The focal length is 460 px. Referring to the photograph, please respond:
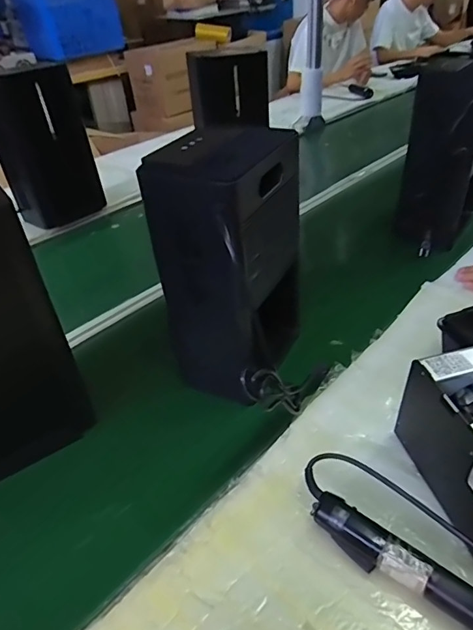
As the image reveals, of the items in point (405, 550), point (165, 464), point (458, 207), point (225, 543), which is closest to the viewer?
point (405, 550)

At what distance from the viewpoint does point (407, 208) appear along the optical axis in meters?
0.947

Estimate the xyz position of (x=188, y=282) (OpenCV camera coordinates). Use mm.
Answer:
(-61, -42, 594)

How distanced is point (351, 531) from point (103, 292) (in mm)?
839

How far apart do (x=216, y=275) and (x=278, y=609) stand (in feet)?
1.220

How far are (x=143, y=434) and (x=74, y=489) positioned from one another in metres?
0.127

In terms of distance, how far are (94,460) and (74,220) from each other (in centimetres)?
74.8

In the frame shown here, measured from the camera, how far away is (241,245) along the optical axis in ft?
1.746

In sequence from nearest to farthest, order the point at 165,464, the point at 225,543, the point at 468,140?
the point at 225,543 → the point at 165,464 → the point at 468,140

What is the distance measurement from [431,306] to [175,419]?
1.626ft

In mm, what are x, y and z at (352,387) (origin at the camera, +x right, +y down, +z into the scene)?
(173, 109, 669)

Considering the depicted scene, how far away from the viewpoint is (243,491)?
1.819 feet

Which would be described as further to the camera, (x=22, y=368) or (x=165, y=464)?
(x=165, y=464)

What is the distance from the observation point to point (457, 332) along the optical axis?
0.648m

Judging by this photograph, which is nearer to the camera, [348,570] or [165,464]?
[348,570]

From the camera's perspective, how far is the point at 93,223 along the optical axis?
124.7cm

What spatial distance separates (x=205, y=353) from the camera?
0.648 m

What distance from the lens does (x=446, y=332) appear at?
667 millimetres

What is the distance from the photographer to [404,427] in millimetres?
572

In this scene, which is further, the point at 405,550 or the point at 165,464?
the point at 165,464

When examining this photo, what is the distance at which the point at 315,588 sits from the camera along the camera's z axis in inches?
18.28

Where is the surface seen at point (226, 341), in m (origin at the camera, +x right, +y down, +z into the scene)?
(-0.014, 0.036, 0.620)

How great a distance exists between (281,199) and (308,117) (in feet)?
4.573
